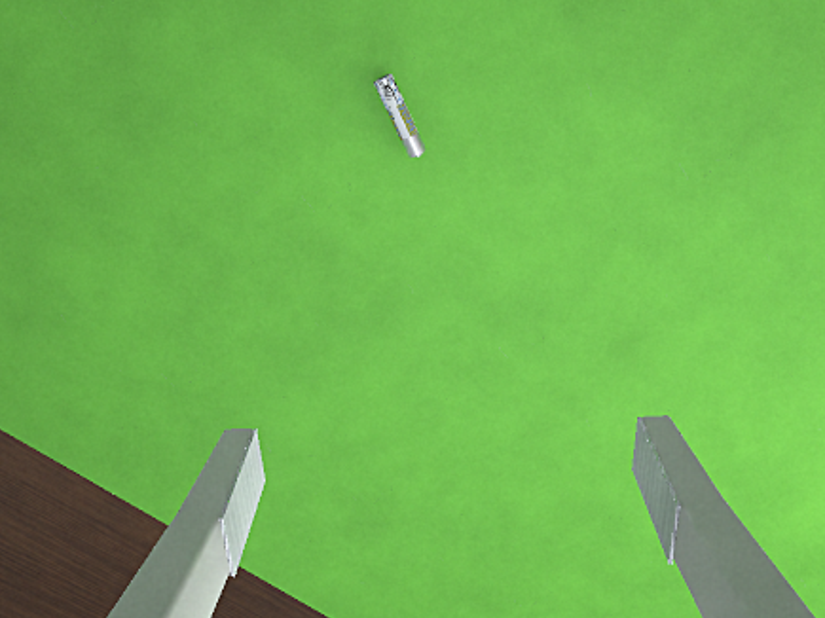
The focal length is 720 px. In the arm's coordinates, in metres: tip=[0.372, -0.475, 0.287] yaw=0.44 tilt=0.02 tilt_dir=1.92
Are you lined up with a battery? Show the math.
Battery: at (399, 116)
Spot straight below the gripper: (437, 147)
Gap right in the picture ≈ -0.020 m
Gap up in the picture ≈ 0.019 m
Picture right, in the arm's axes = (cos(yaw), sin(yaw)) = (cos(0.44), sin(0.44)) = (0.905, 0.426)
Picture up, in the arm's axes = (-sin(yaw), cos(yaw)) = (-0.426, 0.905)
Move = gap right * picture right + gap up * picture up = -0.020 * (0.905, 0.426) + 0.019 * (-0.426, 0.905) = (-0.026, 0.009) m
New position = tip + move = (0.372, -0.475) + (-0.026, 0.009) = (0.346, -0.466) m
Distance to move = sqrt((-0.026)^2 + 0.009^2) = 0.028 m
Lined up (within 0.02 m)? 0.028 >= 0.02, so no
